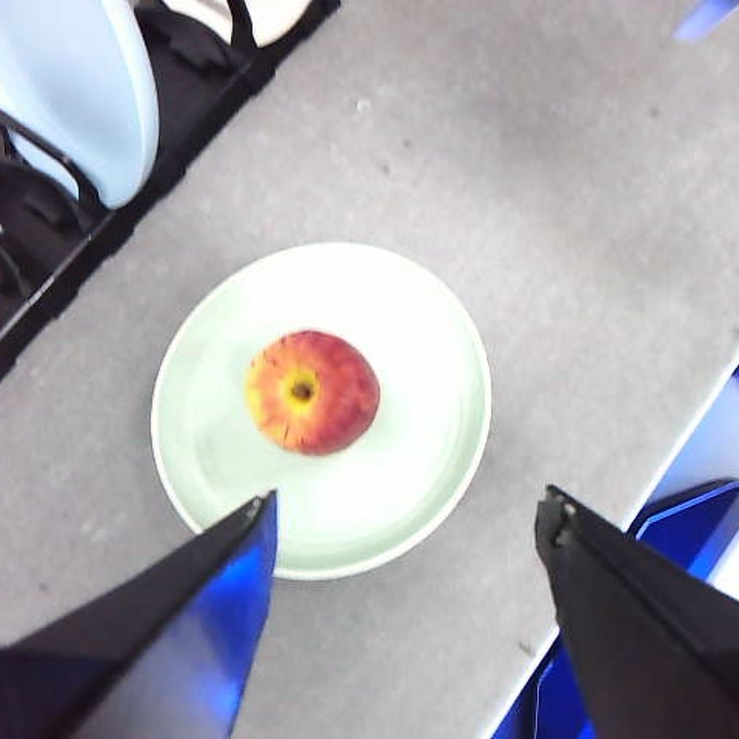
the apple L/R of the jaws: left
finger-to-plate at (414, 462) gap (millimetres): 281
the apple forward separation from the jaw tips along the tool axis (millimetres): 234
